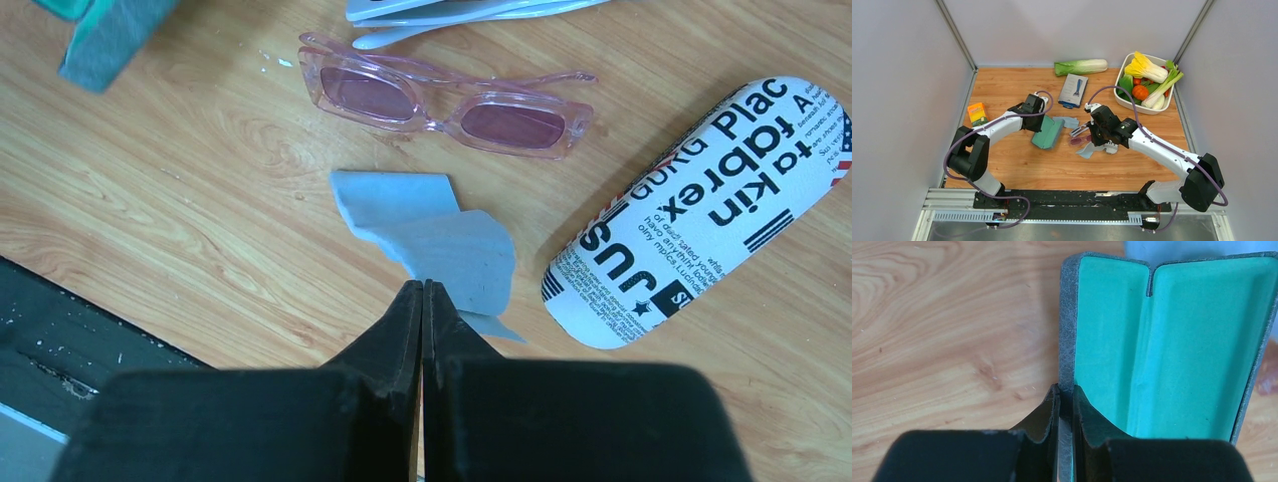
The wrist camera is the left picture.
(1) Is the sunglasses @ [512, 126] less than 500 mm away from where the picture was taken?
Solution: yes
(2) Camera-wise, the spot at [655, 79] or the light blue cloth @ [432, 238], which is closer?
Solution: the light blue cloth @ [432, 238]
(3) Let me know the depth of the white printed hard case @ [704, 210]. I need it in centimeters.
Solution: approximately 19.8 cm
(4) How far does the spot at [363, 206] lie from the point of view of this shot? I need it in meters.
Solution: approximately 0.247 m
